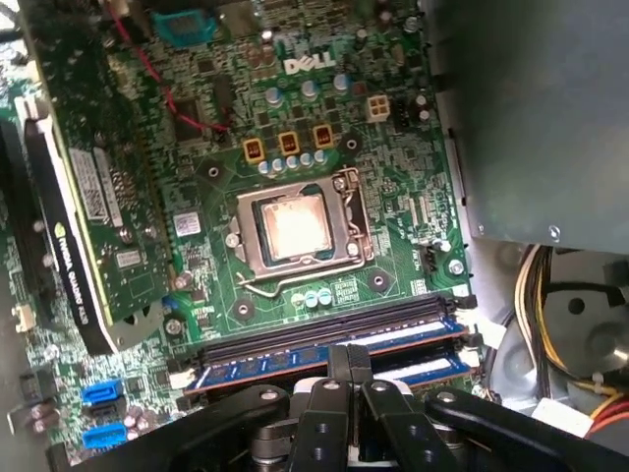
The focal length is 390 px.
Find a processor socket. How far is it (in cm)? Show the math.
Position in the image: (305, 226)
Edge pixels: (227, 241), (364, 214)
Span in pixels = √((364 - 227)² + (241 - 214)²) = 140 px
Real span ≈ 7.5 cm
Depth = focal length · real span / span in pixels = 390 · 7.5 / 140 = 20.9 cm
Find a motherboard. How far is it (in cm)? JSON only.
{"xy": [252, 177], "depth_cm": 20.7}
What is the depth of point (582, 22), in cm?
11.4
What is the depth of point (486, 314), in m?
0.226
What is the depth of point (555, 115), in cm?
13.4
